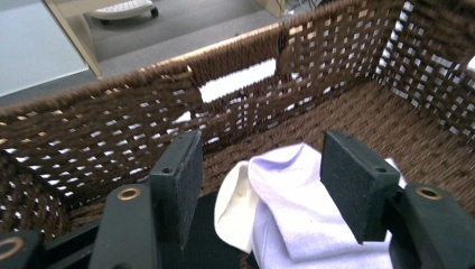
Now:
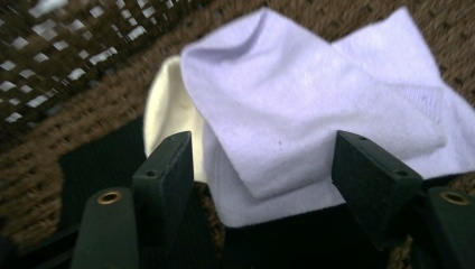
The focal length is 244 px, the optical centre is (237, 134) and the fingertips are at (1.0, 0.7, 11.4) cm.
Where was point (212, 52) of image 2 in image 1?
[268, 162]
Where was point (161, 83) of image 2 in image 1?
[234, 175]
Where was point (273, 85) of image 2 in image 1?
[306, 190]
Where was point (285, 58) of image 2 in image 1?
[314, 175]
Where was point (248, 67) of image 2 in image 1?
[289, 176]
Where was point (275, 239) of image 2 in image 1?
out of view
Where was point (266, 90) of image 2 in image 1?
[301, 192]
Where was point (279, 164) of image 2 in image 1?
[310, 235]
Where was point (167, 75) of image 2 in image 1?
[238, 171]
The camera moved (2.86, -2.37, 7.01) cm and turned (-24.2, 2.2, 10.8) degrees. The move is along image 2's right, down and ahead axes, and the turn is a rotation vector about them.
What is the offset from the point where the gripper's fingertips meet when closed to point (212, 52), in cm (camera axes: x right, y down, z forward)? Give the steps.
Same point in image 1: (268, 162)
Lens distortion: small
Corrected for the turn = (268, 162) rotated by (24.2, -2.2, -10.8) degrees = (254, 51)
Shift in x = 254 - 212 = 42 px
Pixels from centre = 254 - 237 = 17 px
Depth = (focal length · move right - pixels from centre · move ahead) / shift = (244 · 2.86 - 17 · 7.01) / 42 = (697.84 - 119.17) / 42 = 578.67 / 42 = 13.8 cm
Right of the camera = (x - centre x) · depth / focal length = (212 - 237) · 13.8 / 244 = -1.4 cm
Down from the camera = (y - centre y) · depth / focal length = (52 - 134) · 13.8 / 244 = -4.6 cm
Offset = (right, down, depth) - fingertips = (-1.4, -4.6, 13.8) - (1.0, 0.7, 11.4) = (-2.4, -5.3, 2.4) cm
Would closing now pinch that exact spot? no
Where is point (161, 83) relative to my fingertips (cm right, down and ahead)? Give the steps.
Same point in image 1: (234, 175)
Lens distortion: small
Corrected for the turn = (234, 175) rotated by (24.2, -2.2, -10.8) degrees = (222, 72)
Shift in x = 222 - 161 = 61 px
Pixels from centre = 222 - 237 = -15 px
Depth = (focal length · move right - pixels from centre · move ahead) / shift = (244 · 2.86 - (-15) · 7.01) / 61 = (697.84 - (-105.15)) / 61 = 802.99 / 61 = 13.2 cm
Right of the camera = (x - centre x) · depth / focal length = (161 - 237) · 13.2 / 244 = -4.1 cm
Down from the camera = (y - centre y) · depth / focal length = (83 - 134) · 13.2 / 244 = -2.8 cm
Offset = (right, down, depth) - fingertips = (-4.1, -2.8, 13.2) - (1.0, 0.7, 11.4) = (-5.1, -3.5, 1.8) cm
Would closing now pinch that exact spot? no
